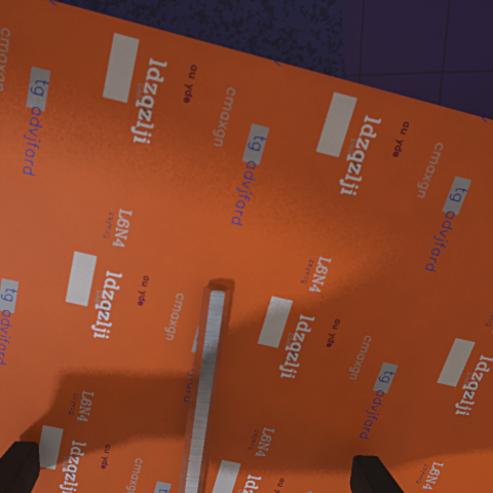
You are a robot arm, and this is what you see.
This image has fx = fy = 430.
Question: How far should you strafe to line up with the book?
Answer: 0.01 metres left.

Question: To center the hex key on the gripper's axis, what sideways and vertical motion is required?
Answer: 0.00 metres right / 0.03 metres up.

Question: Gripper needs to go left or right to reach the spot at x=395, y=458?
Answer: Right.

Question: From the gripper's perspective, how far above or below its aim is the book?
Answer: 0.08 metres up.

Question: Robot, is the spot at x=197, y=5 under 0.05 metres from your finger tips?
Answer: No.

